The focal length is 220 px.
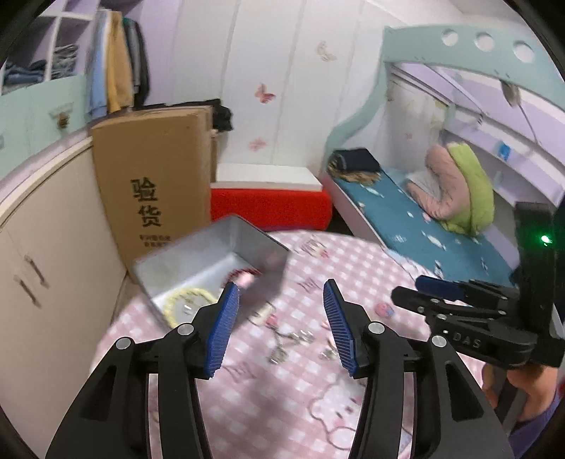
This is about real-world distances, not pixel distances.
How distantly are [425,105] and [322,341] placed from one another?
2.039 m

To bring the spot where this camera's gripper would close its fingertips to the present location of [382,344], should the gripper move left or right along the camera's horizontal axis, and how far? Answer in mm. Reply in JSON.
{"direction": "right", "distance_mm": 37}

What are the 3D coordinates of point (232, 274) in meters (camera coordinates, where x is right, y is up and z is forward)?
(-0.059, -0.050, 0.276)

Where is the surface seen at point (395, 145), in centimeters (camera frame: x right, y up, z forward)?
(98.1, 75.4, 154.1)

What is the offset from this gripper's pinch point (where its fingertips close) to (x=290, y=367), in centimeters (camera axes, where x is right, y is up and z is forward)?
(1.2, -9.9, 6.2)

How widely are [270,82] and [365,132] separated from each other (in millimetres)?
795

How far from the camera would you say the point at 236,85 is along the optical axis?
1.102 metres

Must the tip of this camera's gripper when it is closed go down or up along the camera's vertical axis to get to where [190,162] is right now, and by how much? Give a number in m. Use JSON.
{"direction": "up", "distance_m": 0.286}

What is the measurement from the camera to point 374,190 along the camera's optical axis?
1.321m

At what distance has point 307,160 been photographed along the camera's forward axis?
60.11 inches

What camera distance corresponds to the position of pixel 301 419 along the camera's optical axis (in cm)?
14.9

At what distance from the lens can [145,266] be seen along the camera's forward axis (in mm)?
192

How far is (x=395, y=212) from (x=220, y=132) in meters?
1.109

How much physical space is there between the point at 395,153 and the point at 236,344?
191.1 centimetres

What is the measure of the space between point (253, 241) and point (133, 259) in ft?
3.044

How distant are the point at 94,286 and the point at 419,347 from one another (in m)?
0.991

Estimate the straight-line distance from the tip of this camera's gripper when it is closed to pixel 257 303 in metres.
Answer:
0.107

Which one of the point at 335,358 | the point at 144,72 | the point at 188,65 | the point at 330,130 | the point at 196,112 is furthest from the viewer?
the point at 330,130

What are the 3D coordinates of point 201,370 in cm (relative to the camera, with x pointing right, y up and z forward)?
(-2.6, -4.6, 6.0)

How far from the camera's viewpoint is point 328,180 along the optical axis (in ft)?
4.787

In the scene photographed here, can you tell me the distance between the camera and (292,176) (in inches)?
53.90

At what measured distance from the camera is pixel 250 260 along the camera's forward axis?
291 millimetres

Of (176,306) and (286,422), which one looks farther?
(176,306)

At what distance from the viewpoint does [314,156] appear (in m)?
1.511

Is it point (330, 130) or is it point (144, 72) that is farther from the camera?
point (330, 130)

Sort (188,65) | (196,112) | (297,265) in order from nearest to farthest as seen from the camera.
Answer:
(297,265), (196,112), (188,65)
